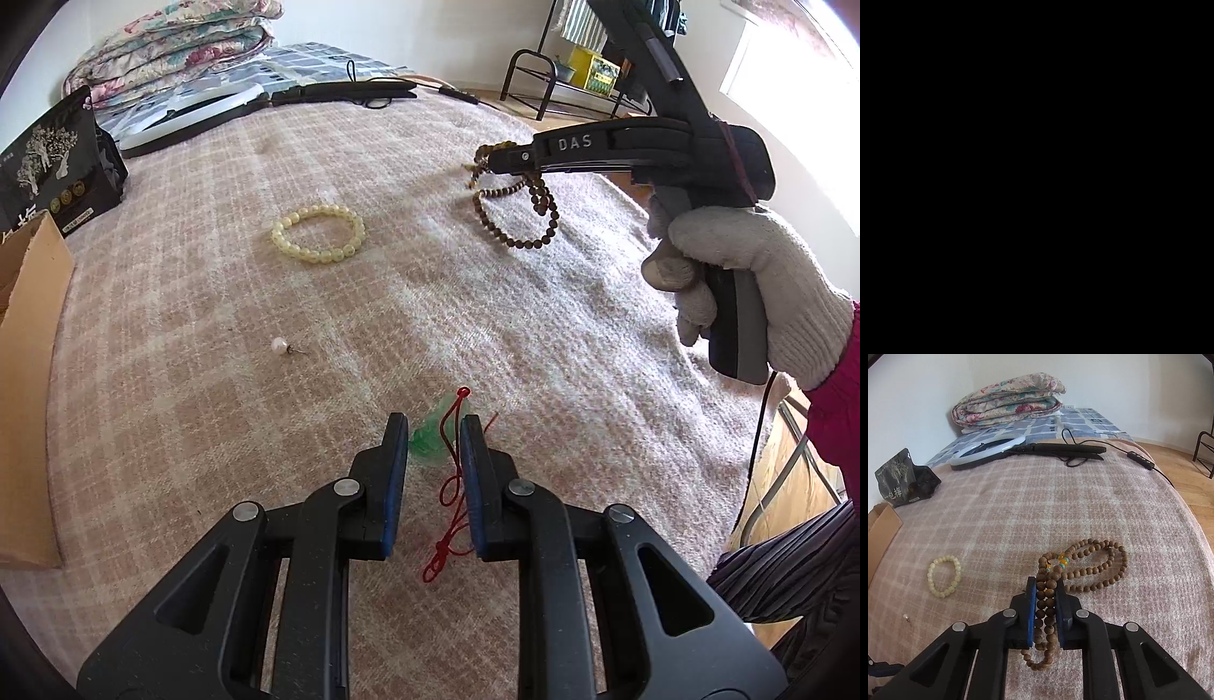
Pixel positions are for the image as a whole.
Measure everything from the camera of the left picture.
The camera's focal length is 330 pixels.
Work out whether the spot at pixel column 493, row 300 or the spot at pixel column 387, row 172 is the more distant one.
the spot at pixel column 387, row 172
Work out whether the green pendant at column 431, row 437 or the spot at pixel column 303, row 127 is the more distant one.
the spot at pixel column 303, row 127
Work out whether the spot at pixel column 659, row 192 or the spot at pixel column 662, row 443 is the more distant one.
the spot at pixel column 662, row 443
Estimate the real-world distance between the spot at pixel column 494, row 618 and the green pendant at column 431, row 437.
~8.8 cm
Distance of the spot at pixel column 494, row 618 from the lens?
~10.0 cm
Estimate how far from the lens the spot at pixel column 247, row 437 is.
~12.5 cm
